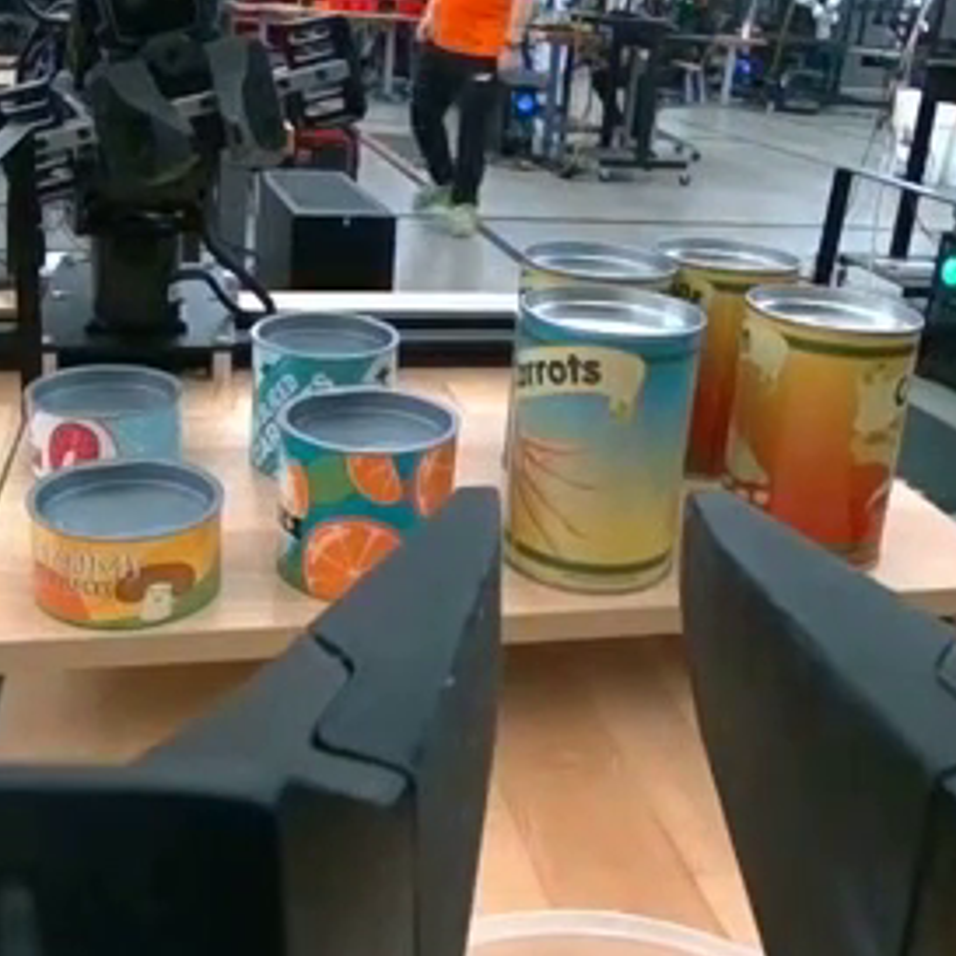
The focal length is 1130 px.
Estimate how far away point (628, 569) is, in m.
0.41
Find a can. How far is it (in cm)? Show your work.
Position in the image: (604, 337)
Edges: (590, 588), (613, 288)
Size in pixels = √((613 - 590)² + (588 - 288)²) = 301 px
Real size ≈ 11.0 cm
Distance from the camera = focal length × real size / size in pixels = 1130 × 11.0 / 301 = 41.3 cm
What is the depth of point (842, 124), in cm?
503.5
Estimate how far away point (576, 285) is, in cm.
42.3
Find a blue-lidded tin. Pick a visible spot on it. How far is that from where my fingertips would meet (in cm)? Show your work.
Where the fingertips would meet: pixel (589, 559), depth ≈ 10.9 cm
Blue-lidded tin: pixel (99, 407), depth ≈ 47.5 cm
Forward = object depth - fingertip depth = 47.5 - 10.9 = 36.6 cm
Right of the fingertips ≈ -17.2 cm
Down from the fingertips ≈ -0.2 cm
Straight-line distance = √(forward² + right² + down²) = √(36.6² + (-17.2)² + (-0.2)²) = 40.4 cm
